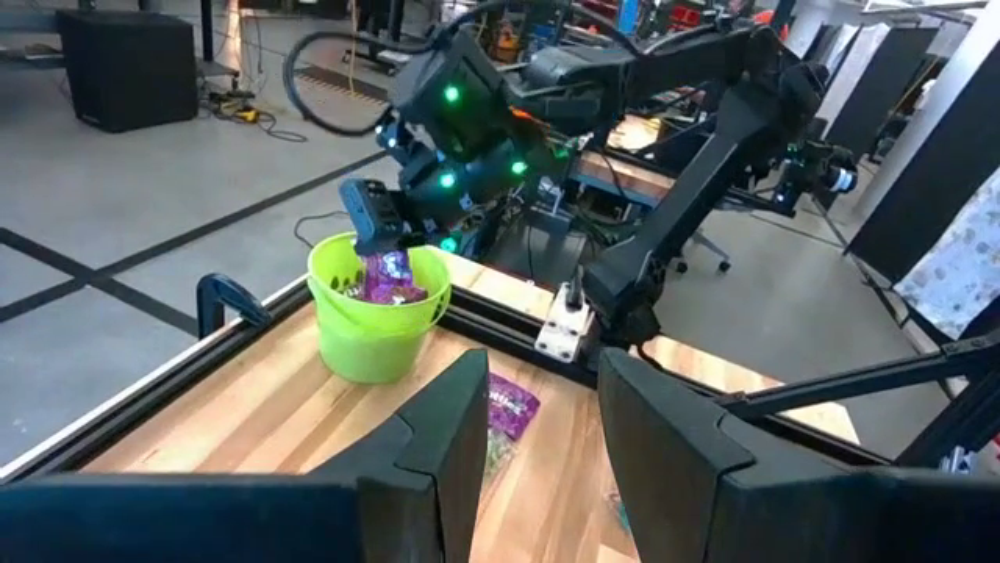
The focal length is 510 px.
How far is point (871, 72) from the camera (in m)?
3.682
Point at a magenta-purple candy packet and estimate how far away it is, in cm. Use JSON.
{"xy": [516, 404], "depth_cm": 56.7}
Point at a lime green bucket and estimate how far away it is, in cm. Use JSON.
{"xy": [372, 333], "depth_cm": 49.4}
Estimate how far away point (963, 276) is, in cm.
308.4
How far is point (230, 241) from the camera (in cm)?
228.8
